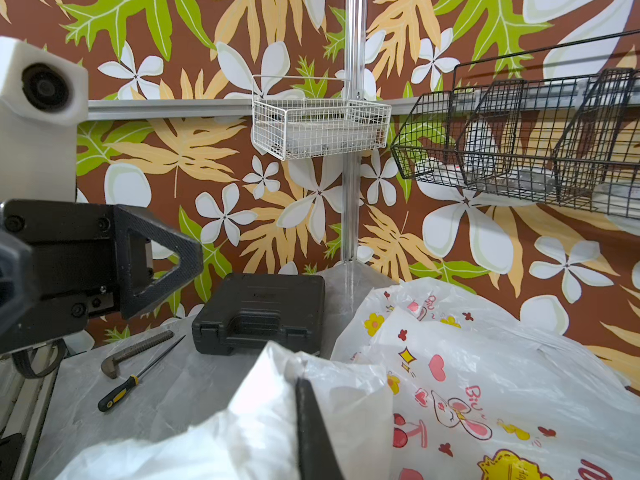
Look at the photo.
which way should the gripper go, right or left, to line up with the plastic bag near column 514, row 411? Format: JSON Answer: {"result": "right"}
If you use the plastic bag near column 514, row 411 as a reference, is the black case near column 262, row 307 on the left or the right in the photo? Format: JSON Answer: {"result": "left"}
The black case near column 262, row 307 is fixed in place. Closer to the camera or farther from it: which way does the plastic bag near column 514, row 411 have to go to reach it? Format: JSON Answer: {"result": "farther"}
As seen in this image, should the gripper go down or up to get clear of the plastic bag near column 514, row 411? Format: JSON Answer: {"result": "up"}
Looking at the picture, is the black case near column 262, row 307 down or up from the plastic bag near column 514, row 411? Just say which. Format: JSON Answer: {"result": "up"}
